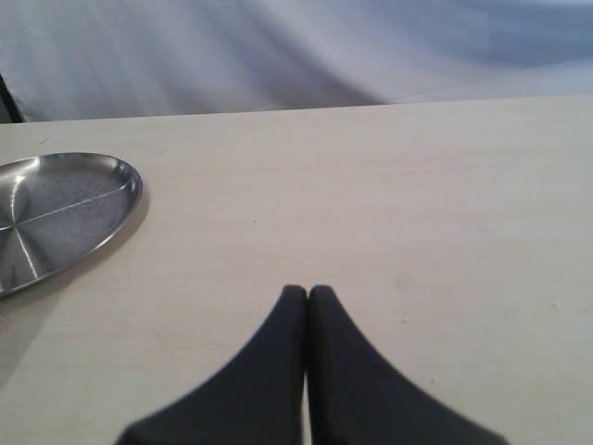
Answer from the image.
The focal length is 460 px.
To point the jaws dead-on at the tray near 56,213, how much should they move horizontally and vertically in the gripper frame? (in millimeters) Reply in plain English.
In the gripper's frame, pointing the fingers straight at the tray near 56,213 calls for a shift of 233 millimetres left and 93 millimetres down.
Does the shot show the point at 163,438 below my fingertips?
Yes.
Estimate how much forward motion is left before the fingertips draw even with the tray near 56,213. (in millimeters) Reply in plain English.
Measured along the approach axis, the fingertips are short of the tray near 56,213 by 323 millimetres.
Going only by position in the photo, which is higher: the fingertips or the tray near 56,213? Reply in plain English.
In the photo, the tray near 56,213 appears higher than the fingertips.
